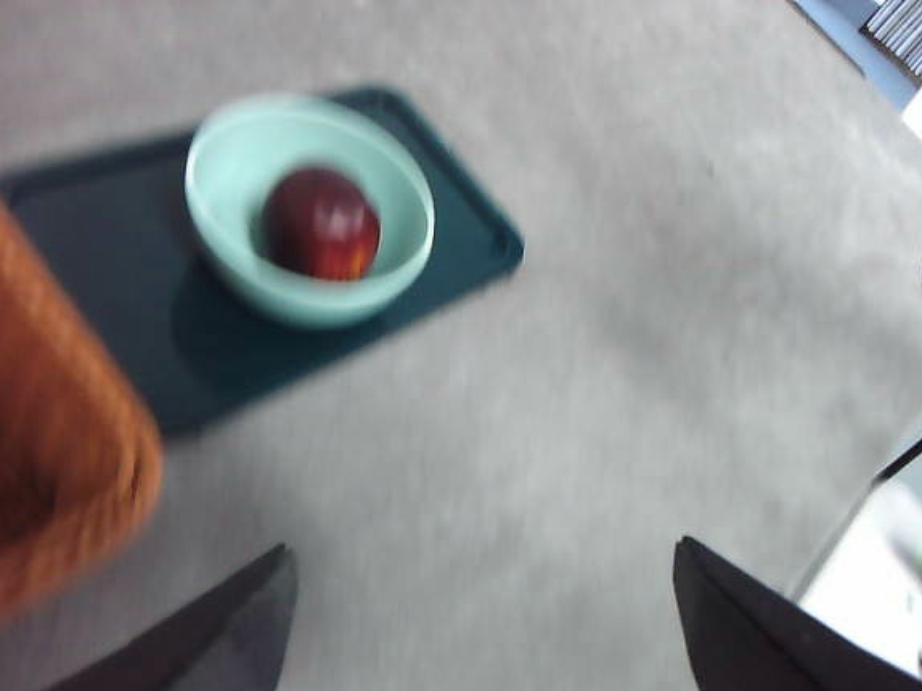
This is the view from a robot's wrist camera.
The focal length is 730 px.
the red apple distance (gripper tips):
26.9 centimeters.
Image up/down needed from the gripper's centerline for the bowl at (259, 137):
Up.
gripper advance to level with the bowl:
30.8 centimeters.
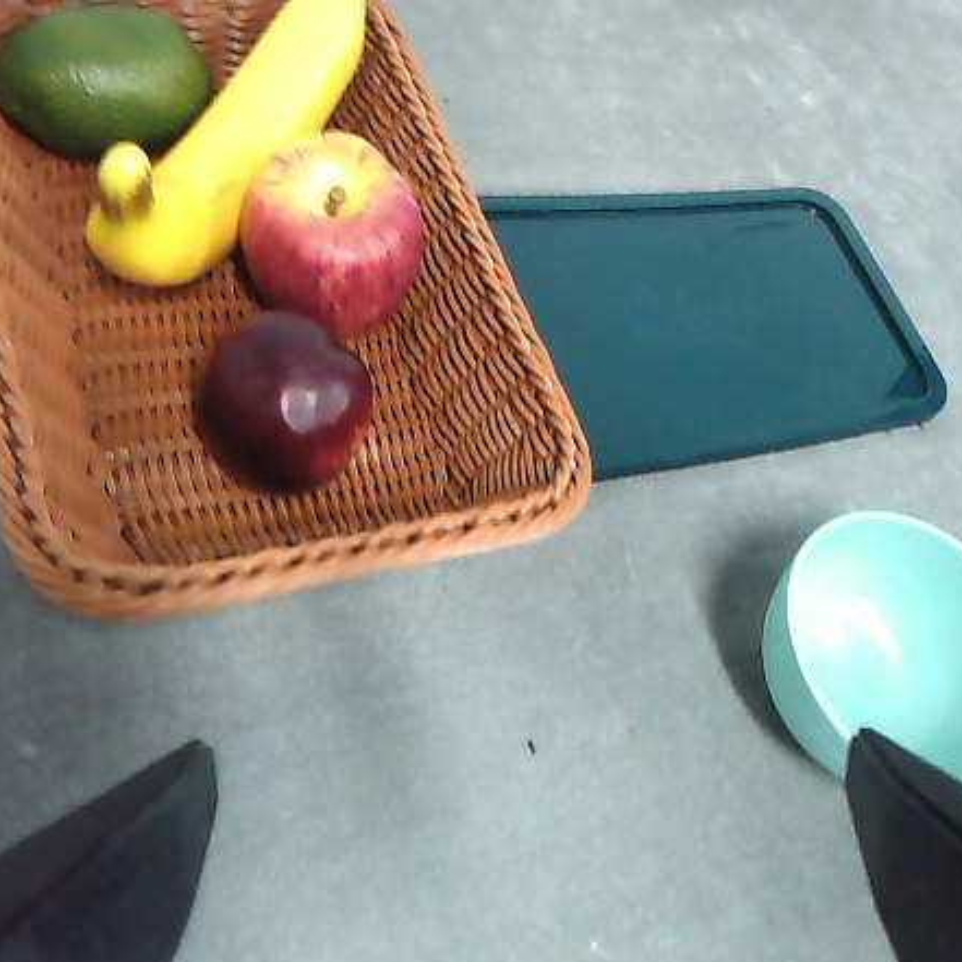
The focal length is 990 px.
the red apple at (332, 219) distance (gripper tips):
29.3 centimeters.
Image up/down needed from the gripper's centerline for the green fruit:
Up.
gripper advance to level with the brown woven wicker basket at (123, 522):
22.6 centimeters.
